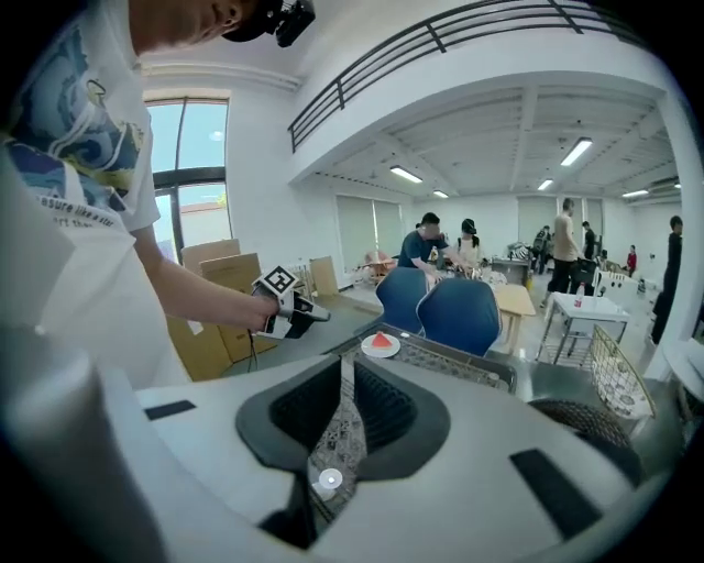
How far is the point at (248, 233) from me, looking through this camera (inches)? Around 101.0 in.
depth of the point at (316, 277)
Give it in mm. Depth: 3441 mm.
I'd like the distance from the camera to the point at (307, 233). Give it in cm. The depth is 332.9 cm.
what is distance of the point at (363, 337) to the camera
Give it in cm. I'd estimate 70.6 cm.
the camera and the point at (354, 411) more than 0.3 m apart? Yes
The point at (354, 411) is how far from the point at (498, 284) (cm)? Close to 171.1 cm.
